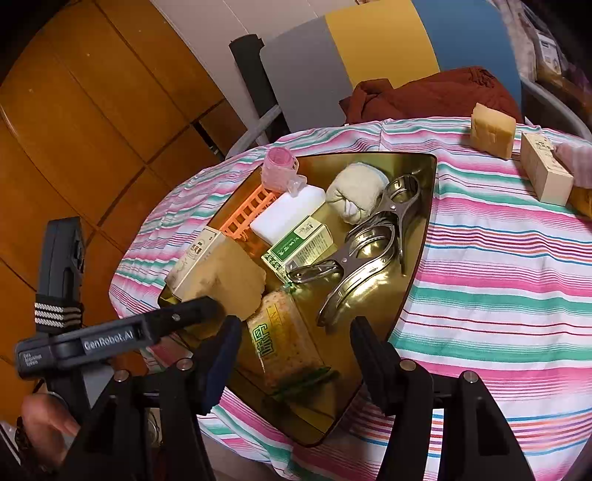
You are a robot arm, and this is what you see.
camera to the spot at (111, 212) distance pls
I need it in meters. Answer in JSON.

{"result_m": 0.720}

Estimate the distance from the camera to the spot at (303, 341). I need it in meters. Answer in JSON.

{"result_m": 0.181}

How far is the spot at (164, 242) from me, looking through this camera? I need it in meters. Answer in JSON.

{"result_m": 0.504}

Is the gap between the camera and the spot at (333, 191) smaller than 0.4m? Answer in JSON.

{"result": true}

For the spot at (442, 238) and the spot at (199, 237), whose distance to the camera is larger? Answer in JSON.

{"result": "spot at (199, 237)"}

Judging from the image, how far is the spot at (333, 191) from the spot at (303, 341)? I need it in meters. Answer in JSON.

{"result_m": 0.154}

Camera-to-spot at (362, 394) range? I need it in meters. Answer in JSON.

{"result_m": 0.147}

